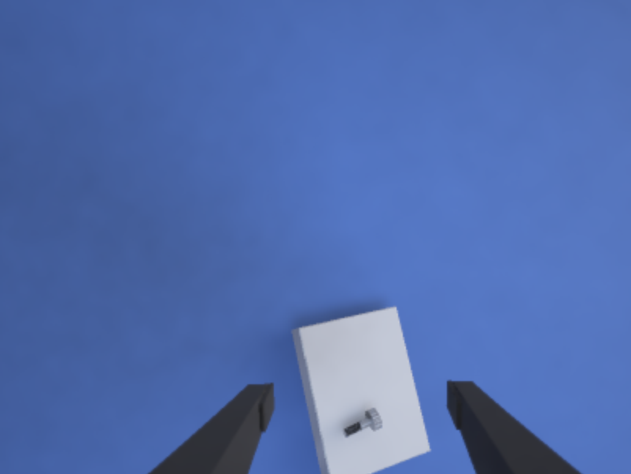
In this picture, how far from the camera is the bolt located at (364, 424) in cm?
23.9 cm
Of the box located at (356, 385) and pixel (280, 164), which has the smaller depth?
the box located at (356, 385)
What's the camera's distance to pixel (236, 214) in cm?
28.1 cm
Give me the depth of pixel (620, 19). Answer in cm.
44.6 cm
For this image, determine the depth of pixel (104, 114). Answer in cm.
27.7 cm
